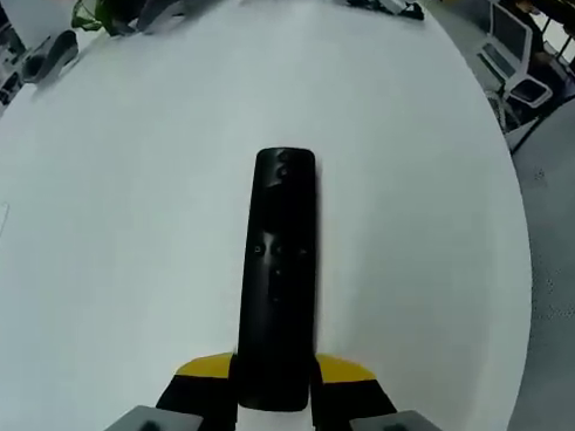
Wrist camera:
camera to the spot at pixel <339, 43> longer than camera to the spot at pixel <128, 230>?
A. Yes B. No
A
Is the spot at pixel <266, 253> nearer the camera than the spot at pixel <230, 25> is?
A. Yes B. No
A
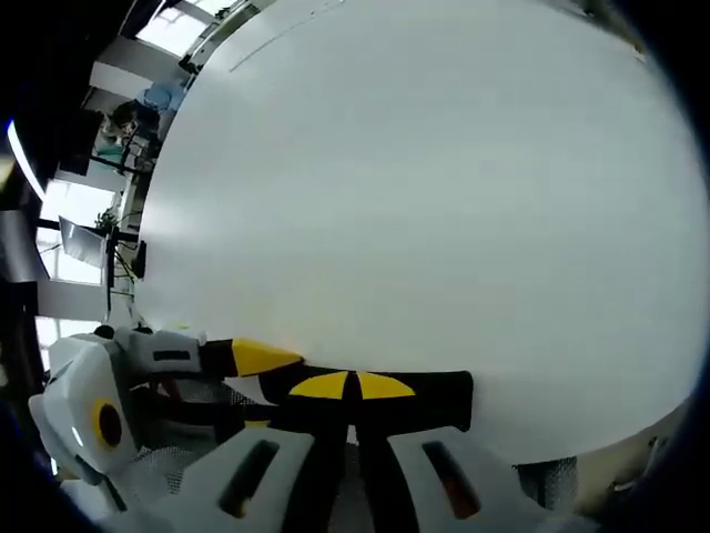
camera to the spot at pixel <394, 279> longer than camera to the spot at pixel <306, 91>?
A. No B. Yes
A
Is the spot at pixel <466, 371> nearer the camera than the spot at pixel <186, 161> is?
A. No B. Yes
B
